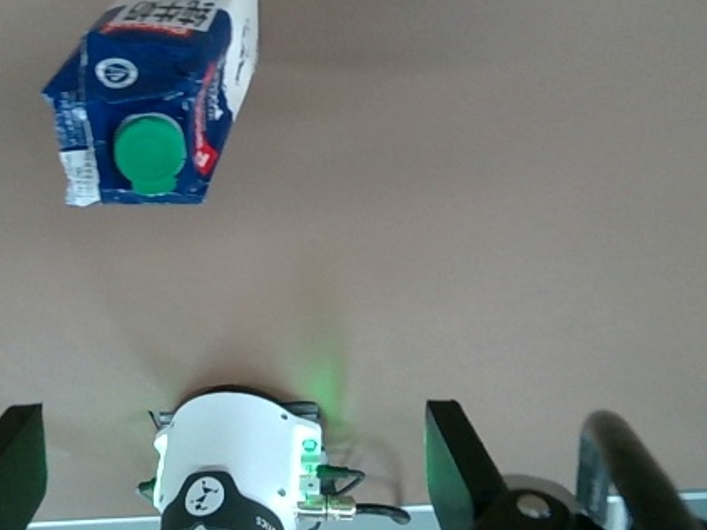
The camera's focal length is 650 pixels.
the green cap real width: 1.3 inches
